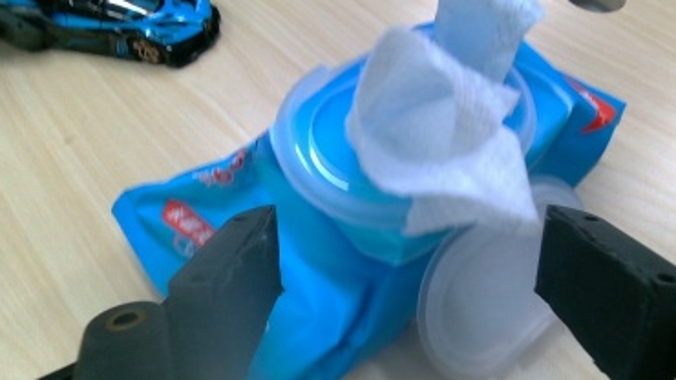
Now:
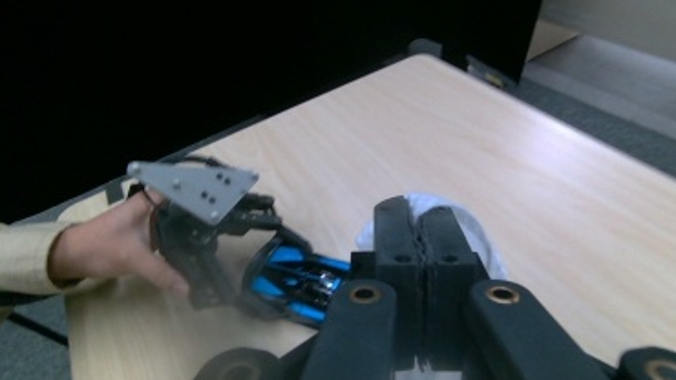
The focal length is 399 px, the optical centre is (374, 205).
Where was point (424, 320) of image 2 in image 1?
moved
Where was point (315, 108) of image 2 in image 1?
out of view
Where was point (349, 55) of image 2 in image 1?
out of view
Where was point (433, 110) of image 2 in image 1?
out of view
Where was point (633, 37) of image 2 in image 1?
out of view
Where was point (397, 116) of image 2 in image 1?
out of view
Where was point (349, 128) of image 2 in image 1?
out of view
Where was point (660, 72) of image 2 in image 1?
out of view
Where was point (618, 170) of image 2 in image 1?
out of view
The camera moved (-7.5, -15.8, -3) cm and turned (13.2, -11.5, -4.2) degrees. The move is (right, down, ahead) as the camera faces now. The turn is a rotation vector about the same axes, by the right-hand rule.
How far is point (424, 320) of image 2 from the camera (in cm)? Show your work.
Same point in image 1: it moved, so can't triangulate
Estimated depth ≈ 8.2 cm
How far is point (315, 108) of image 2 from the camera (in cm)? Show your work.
Same point in image 1: out of view, so can't triangulate
Estimated depth ≈ 60.7 cm
